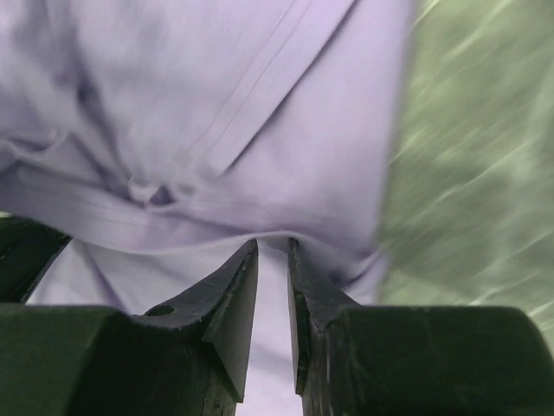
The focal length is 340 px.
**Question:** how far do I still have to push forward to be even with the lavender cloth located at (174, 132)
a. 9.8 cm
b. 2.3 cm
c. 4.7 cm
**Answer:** c. 4.7 cm

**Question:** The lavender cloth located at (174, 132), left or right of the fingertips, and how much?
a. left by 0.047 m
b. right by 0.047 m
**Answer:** a. left by 0.047 m

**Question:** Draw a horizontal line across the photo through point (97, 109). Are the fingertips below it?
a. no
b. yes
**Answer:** b. yes

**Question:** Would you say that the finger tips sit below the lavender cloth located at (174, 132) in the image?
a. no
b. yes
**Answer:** b. yes

